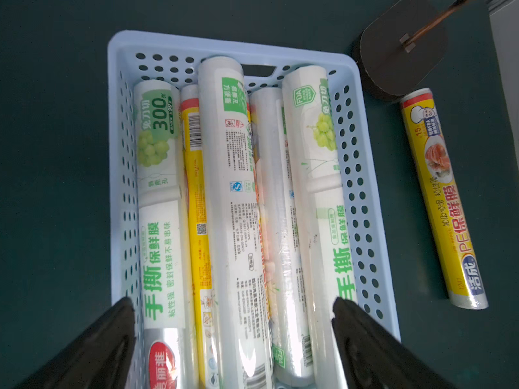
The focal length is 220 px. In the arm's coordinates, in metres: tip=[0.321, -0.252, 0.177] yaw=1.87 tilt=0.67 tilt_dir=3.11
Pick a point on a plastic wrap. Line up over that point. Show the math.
Plastic wrap: pixel (224, 201)
Going straight down, the gripper lands at: (208, 267)
Error right in the picture ≈ 0.010 m
Error up in the picture ≈ 0.054 m
Picture right, in the arm's axes = (cos(yaw), sin(yaw)) = (cos(1.87), sin(1.87)) = (-0.295, 0.956)
Picture up, in the arm's axes = (-sin(yaw), cos(yaw)) = (-0.956, -0.295)
Move = error right · picture right + error up · picture up = 0.010 · (-0.295, 0.956) + 0.054 · (-0.956, -0.295) = (-0.055, -0.006) m
Target = tip + move = (0.321, -0.252) + (-0.055, -0.006) = (0.266, -0.258) m
Distance to move = √((-0.055)² + (-0.006)²) = 0.055 m
Lined up before moving (within 0.02 m)? 0.055 ≥ 0.02, so no
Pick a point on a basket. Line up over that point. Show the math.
Basket: pixel (232, 46)
Going straight down, the gripper lands at: (208, 267)
Error right in the picture ≈ 0.016 m
Error up in the picture ≈ 0.193 m
Picture right, in the arm's axes = (cos(yaw), sin(yaw)) = (cos(1.87), sin(1.87)) = (-0.295, 0.956)
Picture up, in the arm's axes = (-sin(yaw), cos(yaw)) = (-0.956, -0.295)
Move = error right · picture right + error up · picture up = 0.016 · (-0.295, 0.956) + 0.193 · (-0.956, -0.295) = (-0.189, -0.042) m
Target = tip + move = (0.321, -0.252) + (-0.189, -0.042) = (0.132, -0.294) m
Distance to move = √((-0.189)² + (-0.042)²) = 0.194 m
Lined up before moving (within 0.02 m)? 0.194 ≥ 0.02, so no
